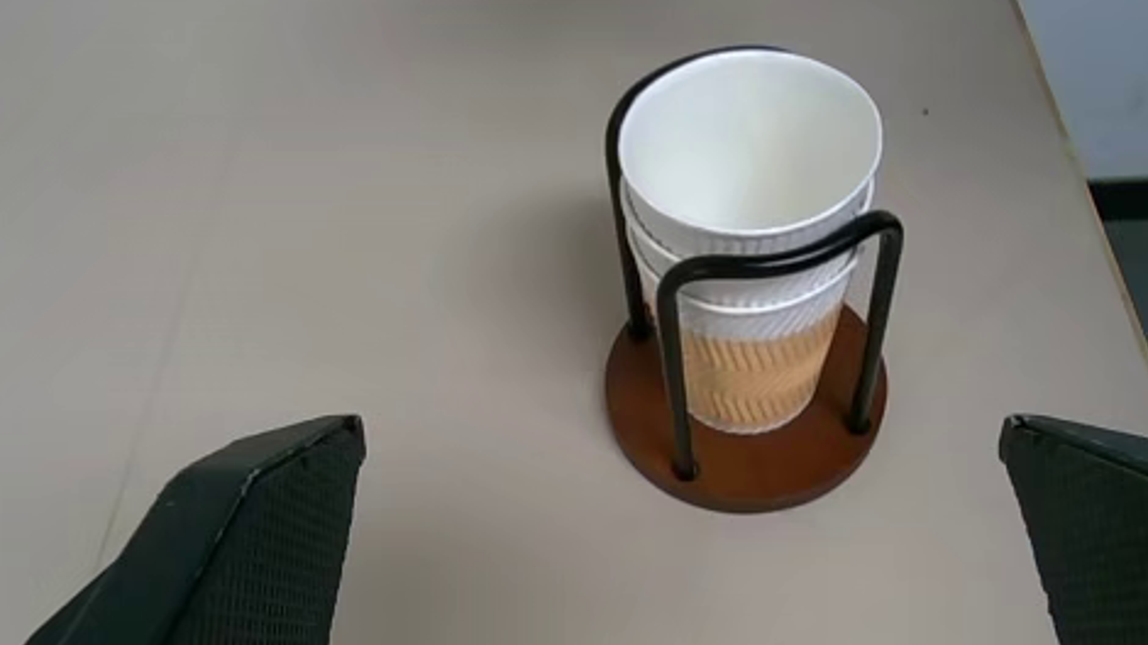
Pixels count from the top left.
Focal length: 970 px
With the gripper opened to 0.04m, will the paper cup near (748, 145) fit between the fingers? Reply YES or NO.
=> NO
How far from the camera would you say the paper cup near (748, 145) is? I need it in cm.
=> 29.5
